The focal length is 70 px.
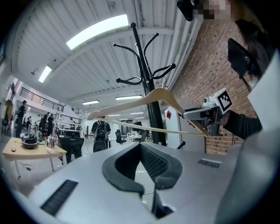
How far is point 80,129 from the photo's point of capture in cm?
345.1

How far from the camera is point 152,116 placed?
249 mm

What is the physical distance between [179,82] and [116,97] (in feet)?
8.19

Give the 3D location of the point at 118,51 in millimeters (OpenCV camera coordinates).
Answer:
(-526, -1474, 1248)

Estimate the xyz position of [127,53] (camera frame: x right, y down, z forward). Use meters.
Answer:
(-0.310, -1.460, 1.340)

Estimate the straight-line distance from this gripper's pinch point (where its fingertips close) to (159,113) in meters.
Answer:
0.16

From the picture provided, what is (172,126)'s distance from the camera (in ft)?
3.53

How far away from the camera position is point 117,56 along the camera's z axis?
1374 mm

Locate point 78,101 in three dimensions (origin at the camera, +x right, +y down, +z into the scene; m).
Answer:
(-3.376, -0.564, 2.888)

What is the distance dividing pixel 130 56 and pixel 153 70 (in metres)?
0.88

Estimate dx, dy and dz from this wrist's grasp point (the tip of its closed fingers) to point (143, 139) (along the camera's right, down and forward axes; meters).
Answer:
(0.128, 1.055, 2.391)

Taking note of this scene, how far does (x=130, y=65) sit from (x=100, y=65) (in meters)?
0.89

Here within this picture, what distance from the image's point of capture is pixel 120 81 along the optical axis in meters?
0.30

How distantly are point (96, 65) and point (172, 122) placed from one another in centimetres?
245.6

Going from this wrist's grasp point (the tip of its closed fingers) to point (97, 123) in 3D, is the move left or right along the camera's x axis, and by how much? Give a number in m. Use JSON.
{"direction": "left", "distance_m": 1.148}

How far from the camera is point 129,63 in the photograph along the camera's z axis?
1666 millimetres

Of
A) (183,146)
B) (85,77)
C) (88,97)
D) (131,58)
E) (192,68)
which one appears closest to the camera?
(183,146)

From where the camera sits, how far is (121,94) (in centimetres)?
298.3

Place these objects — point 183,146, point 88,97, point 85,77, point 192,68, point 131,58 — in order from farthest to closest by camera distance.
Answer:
point 88,97 > point 85,77 > point 131,58 > point 192,68 > point 183,146

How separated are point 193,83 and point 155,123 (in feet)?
5.07

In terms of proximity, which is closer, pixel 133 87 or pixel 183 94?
pixel 183 94

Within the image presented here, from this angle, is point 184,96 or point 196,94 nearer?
point 196,94

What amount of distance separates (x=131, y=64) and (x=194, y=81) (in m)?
1.69

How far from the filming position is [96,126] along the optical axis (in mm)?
1540

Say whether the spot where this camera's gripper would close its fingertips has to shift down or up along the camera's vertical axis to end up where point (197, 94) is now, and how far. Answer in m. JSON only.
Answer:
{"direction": "up", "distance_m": 0.390}

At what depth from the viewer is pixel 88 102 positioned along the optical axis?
291.2 centimetres
